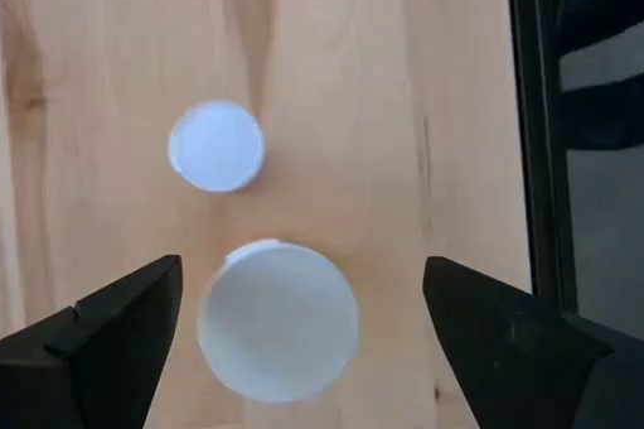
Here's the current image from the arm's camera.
(1) If this photo were flipped top to bottom, which half would the small white cap @ (216,145) appear in, right or left?
Solution: left
(2) If paint floods the photo upward from the bottom, does the small white cap @ (216,145) stay clear of it longer than the larger white cap @ (279,318)?
Solution: yes
